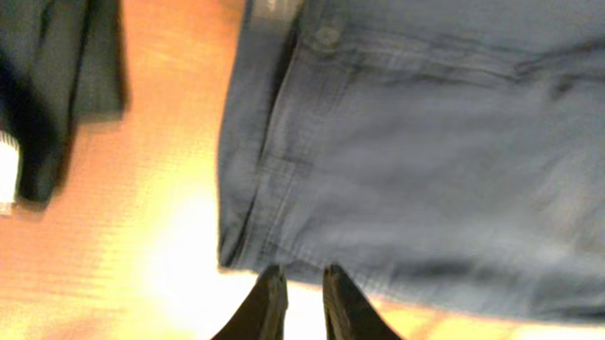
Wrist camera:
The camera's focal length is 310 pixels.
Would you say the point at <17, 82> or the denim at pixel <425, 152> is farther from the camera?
denim at pixel <425, 152>
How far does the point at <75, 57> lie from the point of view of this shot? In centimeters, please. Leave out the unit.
18.1
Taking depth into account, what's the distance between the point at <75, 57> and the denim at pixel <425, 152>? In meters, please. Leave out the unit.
0.258
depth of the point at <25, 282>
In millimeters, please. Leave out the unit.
221
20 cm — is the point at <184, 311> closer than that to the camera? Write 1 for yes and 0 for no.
0
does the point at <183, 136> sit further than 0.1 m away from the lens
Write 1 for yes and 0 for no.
1
